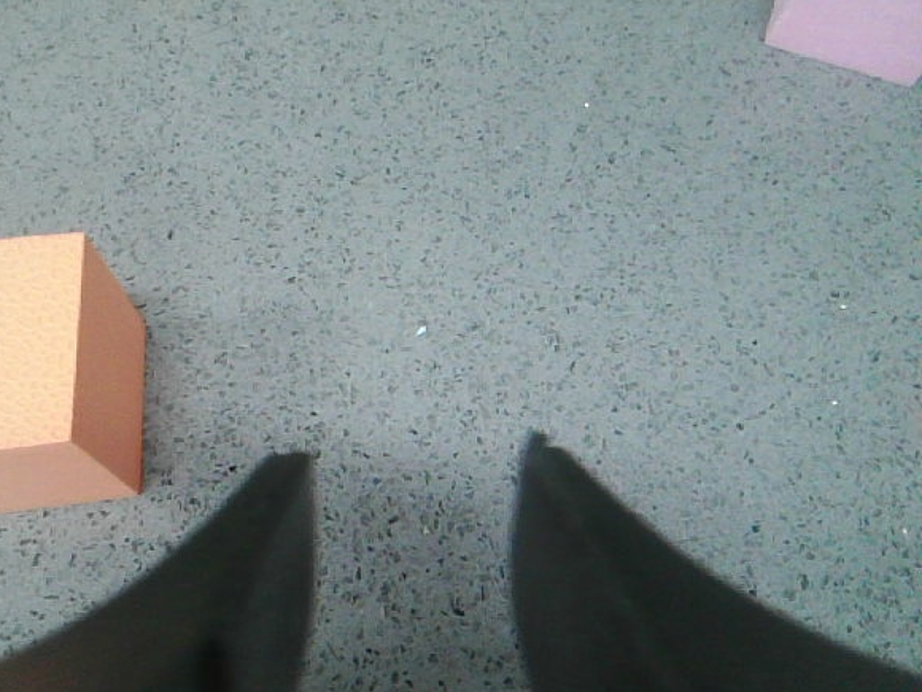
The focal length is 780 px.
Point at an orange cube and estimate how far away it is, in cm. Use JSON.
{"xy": [23, 331], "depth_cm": 20.2}
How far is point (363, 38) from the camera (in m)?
0.329
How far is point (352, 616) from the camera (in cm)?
23.2
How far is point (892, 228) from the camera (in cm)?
29.6
